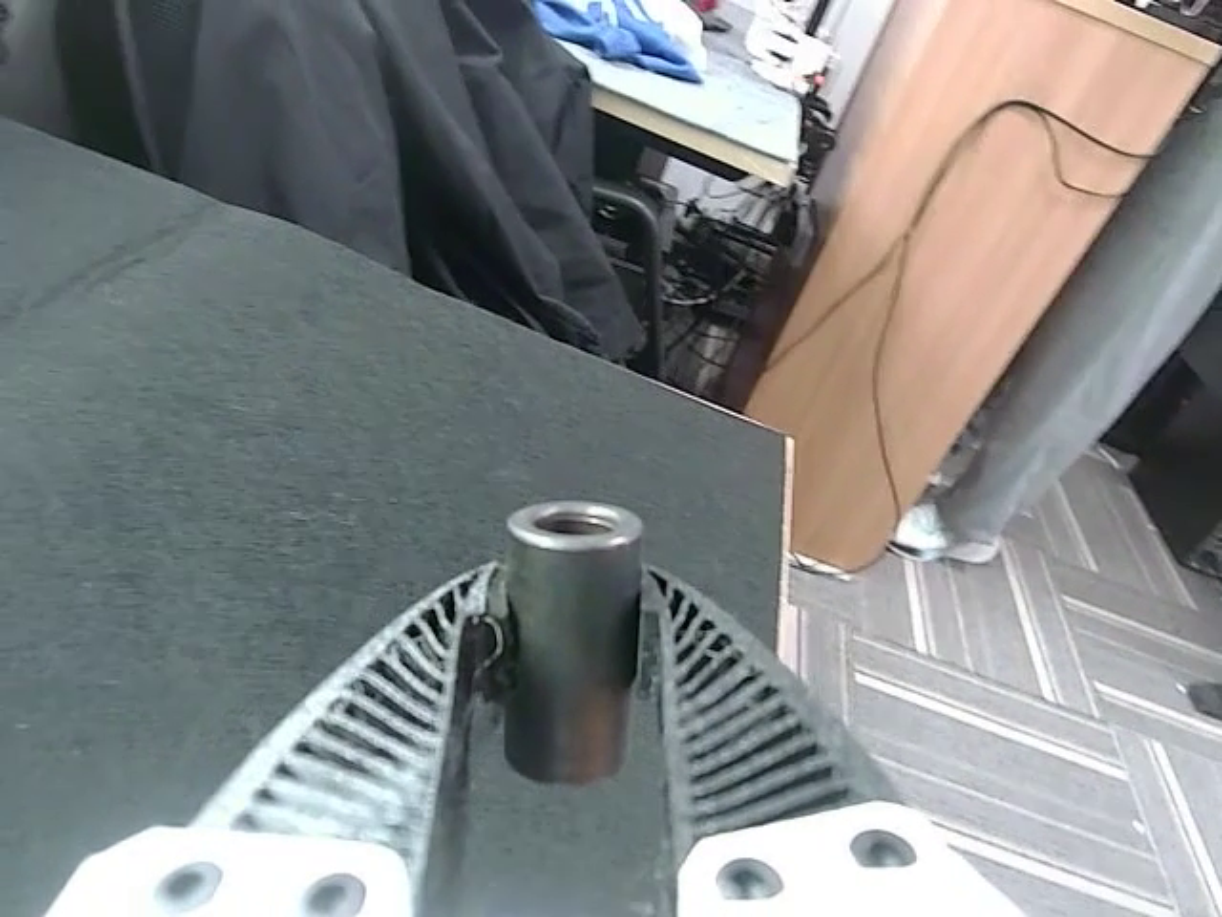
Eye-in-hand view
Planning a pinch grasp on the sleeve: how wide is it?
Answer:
2.0 cm
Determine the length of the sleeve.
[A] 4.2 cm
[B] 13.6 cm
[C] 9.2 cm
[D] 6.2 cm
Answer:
[A]
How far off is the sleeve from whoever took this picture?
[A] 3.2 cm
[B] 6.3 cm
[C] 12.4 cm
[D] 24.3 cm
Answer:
[C]
